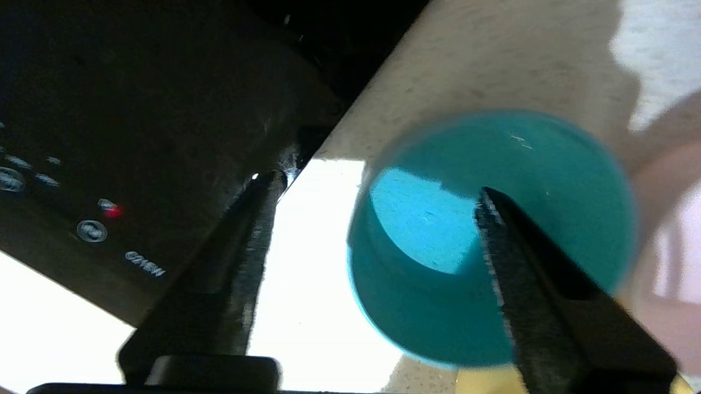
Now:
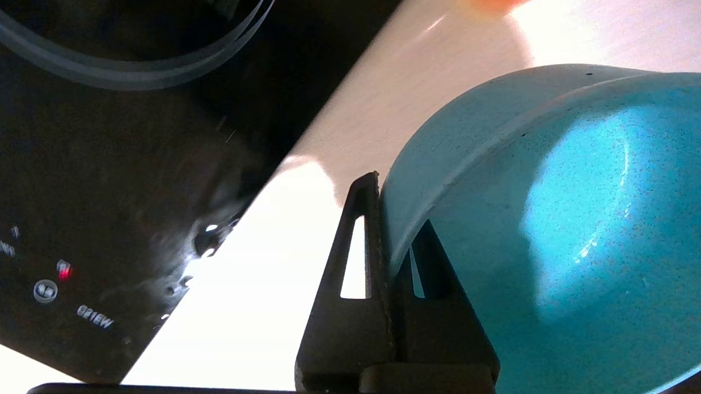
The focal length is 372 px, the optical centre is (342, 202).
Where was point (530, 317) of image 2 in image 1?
out of view
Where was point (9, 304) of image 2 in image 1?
[56, 243]
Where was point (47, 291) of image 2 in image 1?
[94, 232]
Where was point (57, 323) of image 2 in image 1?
[107, 268]
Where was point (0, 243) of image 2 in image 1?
[38, 175]
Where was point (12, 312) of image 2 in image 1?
[60, 251]
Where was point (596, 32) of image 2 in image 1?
out of view
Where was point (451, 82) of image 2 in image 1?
out of view
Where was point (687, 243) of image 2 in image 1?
out of view
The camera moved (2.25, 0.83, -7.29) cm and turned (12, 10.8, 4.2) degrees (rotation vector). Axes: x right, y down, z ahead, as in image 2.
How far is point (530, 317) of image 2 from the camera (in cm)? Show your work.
Same point in image 1: out of view, so can't triangulate
Estimated depth ≈ 16.4 cm
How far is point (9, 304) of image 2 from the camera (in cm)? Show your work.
Same point in image 1: (56, 243)
Lens distortion: small
With the camera's turn undone = (56, 243) rotated by (-12, -10.8, -4.2) degrees = (-92, 372)
Disparity in x = -92 − 9 = -101 px
Pixels from centre = -92 − 342 = -434 px
Depth = (focal length × move right − pixels from centre × move ahead) ÷ disparity = (372 × 2.25 − (-434) × (-7.29)) ÷ (-101) = (837 − 3163.86) ÷ (-101) = -2326.86 ÷ (-101) = 23.0 cm
